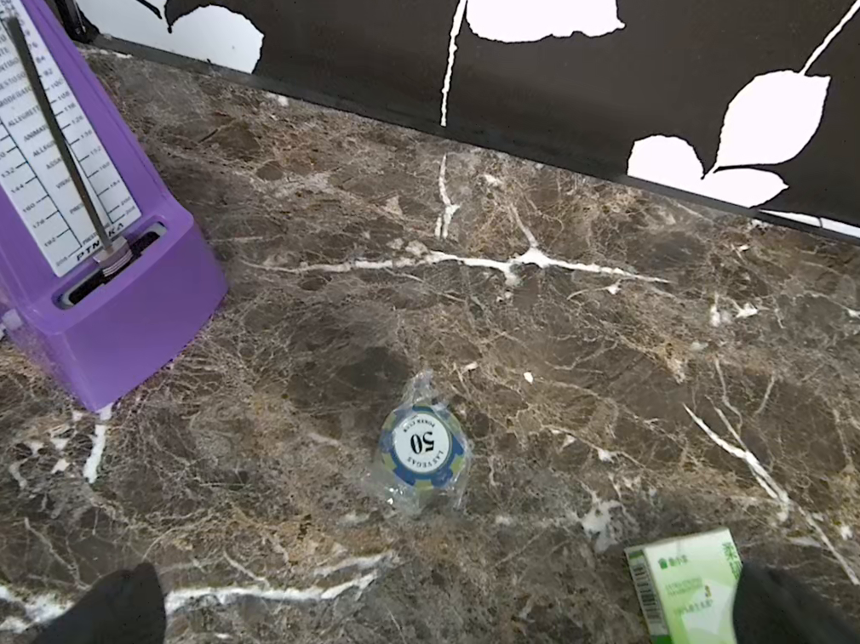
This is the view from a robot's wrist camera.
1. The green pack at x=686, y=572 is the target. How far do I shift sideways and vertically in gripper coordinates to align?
Go 113 mm to the right and 167 mm down.
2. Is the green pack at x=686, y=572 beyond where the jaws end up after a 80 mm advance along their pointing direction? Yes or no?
Yes
